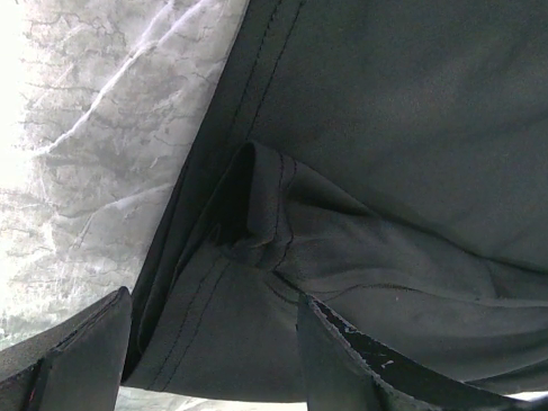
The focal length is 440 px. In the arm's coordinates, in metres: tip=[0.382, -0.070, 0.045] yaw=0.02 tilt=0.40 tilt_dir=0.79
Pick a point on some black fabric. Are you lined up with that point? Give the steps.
Black fabric: at (423, 106)
Spot straight below the gripper: (193, 251)
Gap right in the image: about 0.090 m
Gap up in the image: about 0.050 m
Image right, in the arm's axes = (cos(yaw), sin(yaw)) = (cos(0.02), sin(0.02)) = (1.000, 0.020)
Image up, in the arm's axes = (-sin(yaw), cos(yaw)) = (-0.020, 1.000)
Move = gap right * image right + gap up * image up = 0.090 * (1.000, 0.020) + 0.050 * (-0.020, 1.000) = (0.089, 0.052) m
Goal = tip + move = (0.382, -0.070) + (0.089, 0.052) = (0.471, -0.018) m
Length of the move = sqrt(0.089^2 + 0.052^2) = 0.103 m
Lined up (within 0.02 m)? 0.103 >= 0.02, so no
